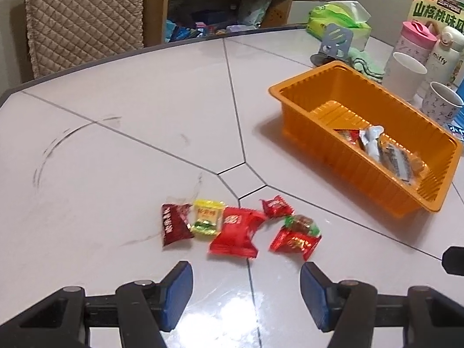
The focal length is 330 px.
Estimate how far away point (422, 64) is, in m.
0.61
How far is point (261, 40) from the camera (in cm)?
70.2
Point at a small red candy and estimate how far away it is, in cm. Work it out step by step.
Location: (288, 240)
Opposite edges: (274, 237), (315, 248)
Apparent size = √((315 - 274)² + (248 - 237)²) = 42 px
Real size ≈ 4.6 cm
Depth = focal length · real size / apparent size = 330 · 4.6 / 42 = 36.1 cm
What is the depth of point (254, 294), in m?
0.31
